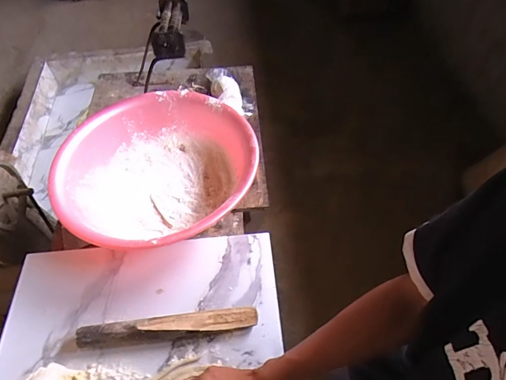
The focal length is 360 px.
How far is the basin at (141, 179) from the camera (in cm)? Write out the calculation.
Endpoints: (50, 168), (258, 168)
Real size: about 45.3 cm
Apparent size = 258 - 50 = 208 px
Distance = focal length * real size / apparent size = 360 * 45.3 / 208 = 78.4 cm
